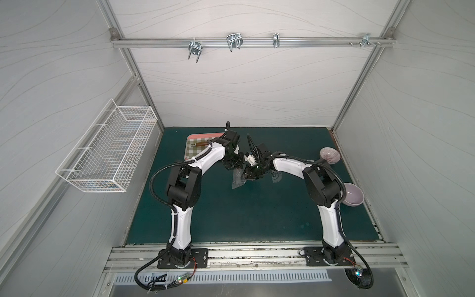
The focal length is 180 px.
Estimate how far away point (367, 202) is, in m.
0.964
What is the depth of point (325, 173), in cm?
58.1
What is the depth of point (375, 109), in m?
0.904
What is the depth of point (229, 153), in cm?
75.1
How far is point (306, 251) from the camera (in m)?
0.770
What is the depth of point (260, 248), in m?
0.779
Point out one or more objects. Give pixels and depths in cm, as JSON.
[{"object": "aluminium base rail", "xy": [132, 258], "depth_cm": 75.9}, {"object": "purple patterned bowl", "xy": [331, 156], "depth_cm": 106.5}, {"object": "white wire basket", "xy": [105, 157], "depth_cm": 69.3}]
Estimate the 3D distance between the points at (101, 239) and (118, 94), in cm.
61.1
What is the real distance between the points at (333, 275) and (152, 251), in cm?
75.7
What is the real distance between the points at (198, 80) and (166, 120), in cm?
38.7
